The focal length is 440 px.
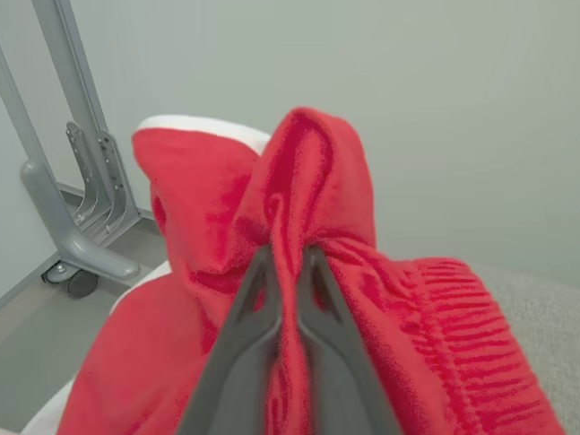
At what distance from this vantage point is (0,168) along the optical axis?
622 millimetres

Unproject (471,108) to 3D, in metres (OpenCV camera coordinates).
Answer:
(0.205, -0.122, 0.503)

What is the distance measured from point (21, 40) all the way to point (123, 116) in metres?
0.180

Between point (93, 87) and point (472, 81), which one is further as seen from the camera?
point (93, 87)

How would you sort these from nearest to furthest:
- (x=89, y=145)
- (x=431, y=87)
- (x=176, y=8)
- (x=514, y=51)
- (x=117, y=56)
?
(x=514, y=51) → (x=431, y=87) → (x=176, y=8) → (x=117, y=56) → (x=89, y=145)

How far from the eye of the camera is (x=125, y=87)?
2.304 ft

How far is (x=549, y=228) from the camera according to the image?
544 mm

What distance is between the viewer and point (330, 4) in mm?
501

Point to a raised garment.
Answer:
[436,346]

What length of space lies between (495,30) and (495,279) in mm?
297

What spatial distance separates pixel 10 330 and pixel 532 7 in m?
0.861

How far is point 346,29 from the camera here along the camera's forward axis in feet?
1.668

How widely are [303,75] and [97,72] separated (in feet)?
1.190

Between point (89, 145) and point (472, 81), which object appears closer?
point (472, 81)

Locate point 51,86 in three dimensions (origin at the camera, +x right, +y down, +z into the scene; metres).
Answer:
(-0.374, -0.207, 0.679)

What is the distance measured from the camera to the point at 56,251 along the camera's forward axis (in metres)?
0.766

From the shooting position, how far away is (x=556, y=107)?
466 millimetres

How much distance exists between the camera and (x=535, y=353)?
22.0cm
